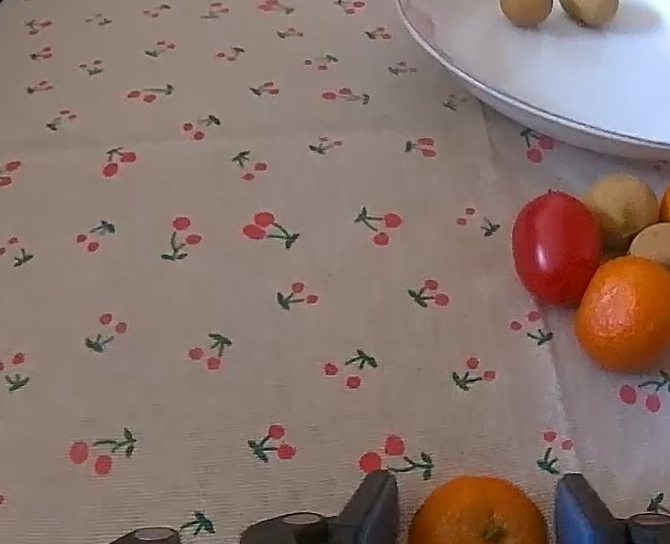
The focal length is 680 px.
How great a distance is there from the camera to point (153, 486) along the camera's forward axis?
0.173 meters

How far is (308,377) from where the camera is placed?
0.195m

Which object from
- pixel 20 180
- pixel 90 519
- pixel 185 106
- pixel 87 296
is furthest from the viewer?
pixel 185 106

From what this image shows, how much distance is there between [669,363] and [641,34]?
19.5 cm

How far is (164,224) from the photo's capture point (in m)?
0.230

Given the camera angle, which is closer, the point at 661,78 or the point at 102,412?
the point at 102,412

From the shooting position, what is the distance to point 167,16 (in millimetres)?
321

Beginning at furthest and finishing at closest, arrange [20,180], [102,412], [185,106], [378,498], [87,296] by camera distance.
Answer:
[185,106] > [20,180] > [87,296] > [102,412] > [378,498]

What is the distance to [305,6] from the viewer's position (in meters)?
0.328

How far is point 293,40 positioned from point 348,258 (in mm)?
134

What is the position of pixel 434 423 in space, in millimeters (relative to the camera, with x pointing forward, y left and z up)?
(186, -27, -42)

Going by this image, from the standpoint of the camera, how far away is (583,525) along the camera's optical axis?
0.106 meters

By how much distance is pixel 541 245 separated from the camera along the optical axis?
0.200m

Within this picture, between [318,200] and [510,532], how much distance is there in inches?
5.48

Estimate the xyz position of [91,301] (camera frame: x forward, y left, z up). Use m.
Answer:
(0.210, 0.078, -0.008)

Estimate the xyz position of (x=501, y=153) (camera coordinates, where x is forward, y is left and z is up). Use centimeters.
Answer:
(25.6, -6.3, 4.6)

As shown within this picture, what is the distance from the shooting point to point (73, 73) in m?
0.288

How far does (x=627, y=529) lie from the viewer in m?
0.101

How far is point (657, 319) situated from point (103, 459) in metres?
0.160

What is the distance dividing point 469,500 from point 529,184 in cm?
14.3

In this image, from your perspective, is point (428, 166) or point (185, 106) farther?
point (185, 106)

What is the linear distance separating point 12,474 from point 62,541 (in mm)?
26

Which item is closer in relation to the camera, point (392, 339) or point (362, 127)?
point (392, 339)
